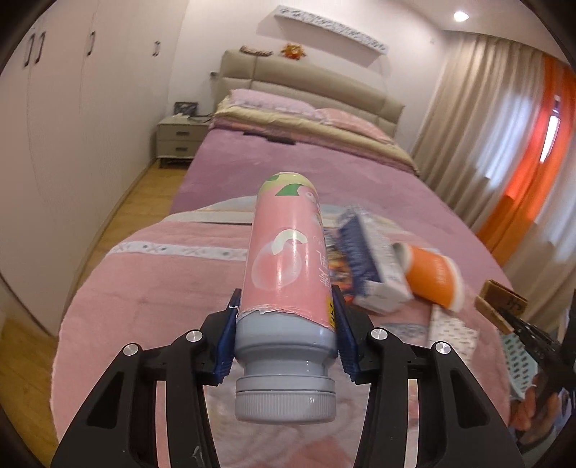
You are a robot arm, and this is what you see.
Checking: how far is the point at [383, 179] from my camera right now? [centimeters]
The camera's distance to the point at [383, 179] comes out to 124.8 centimetres.
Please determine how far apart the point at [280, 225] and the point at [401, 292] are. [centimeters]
The distance from the point at [280, 225] to the point at [401, 292] is 14.7 centimetres.
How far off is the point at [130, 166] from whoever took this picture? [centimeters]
The z-distance from the camera to the point at [130, 166] is 123.0 centimetres.
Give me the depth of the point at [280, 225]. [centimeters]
The distance from the camera to the point at [280, 225] is 11.6 centimetres.
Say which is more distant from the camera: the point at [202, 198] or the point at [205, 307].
Out of the point at [202, 198] and the point at [205, 307], the one further from the camera is the point at [202, 198].
